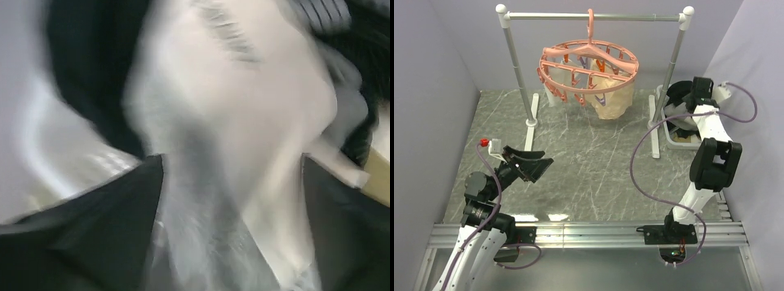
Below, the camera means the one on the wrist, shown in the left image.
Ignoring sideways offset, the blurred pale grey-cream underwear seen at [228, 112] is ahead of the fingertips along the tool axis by 4cm.
